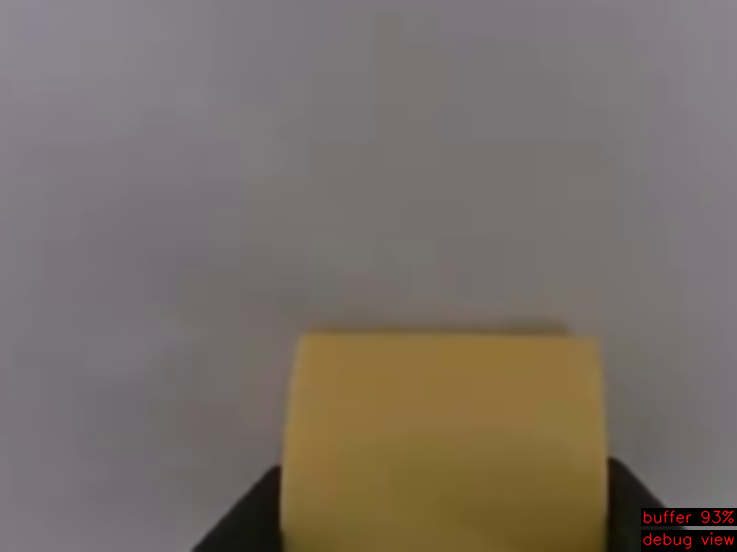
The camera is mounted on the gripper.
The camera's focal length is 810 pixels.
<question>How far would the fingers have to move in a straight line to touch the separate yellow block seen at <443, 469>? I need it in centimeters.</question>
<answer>Roughly 1.7 cm.</answer>
